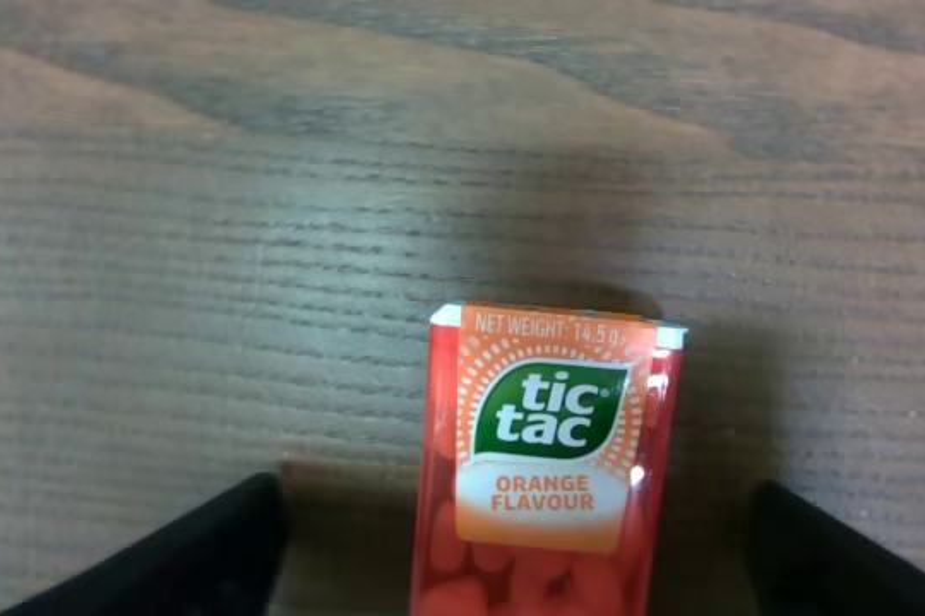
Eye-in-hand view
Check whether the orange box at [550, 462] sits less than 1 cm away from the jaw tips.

No.

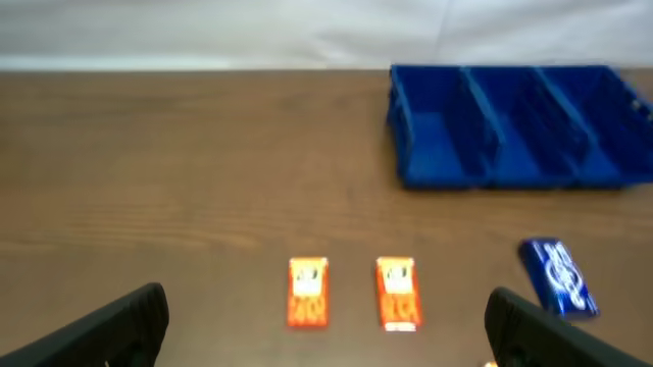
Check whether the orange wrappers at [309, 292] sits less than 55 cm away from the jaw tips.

Yes.

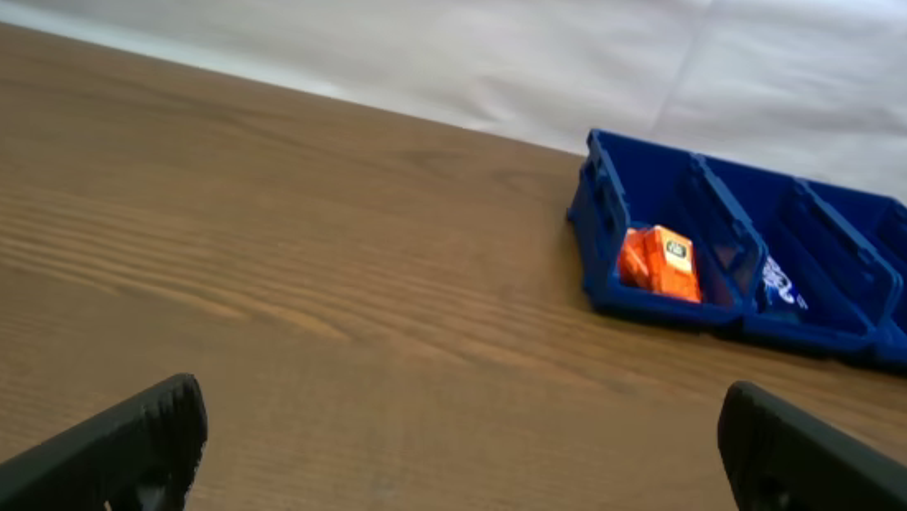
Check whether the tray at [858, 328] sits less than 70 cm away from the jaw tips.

Yes.

